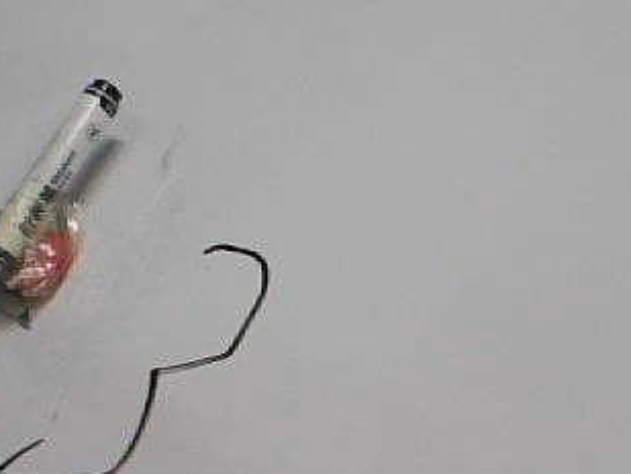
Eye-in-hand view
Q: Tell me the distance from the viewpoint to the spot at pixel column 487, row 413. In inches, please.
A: 11.1 inches
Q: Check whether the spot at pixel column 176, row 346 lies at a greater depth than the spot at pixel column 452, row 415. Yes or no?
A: Yes
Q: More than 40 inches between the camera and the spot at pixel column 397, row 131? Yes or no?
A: No
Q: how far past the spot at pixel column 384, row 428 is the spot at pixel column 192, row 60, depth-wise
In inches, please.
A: 5.4 inches
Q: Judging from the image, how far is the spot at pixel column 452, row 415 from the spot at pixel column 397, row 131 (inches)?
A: 4.6 inches
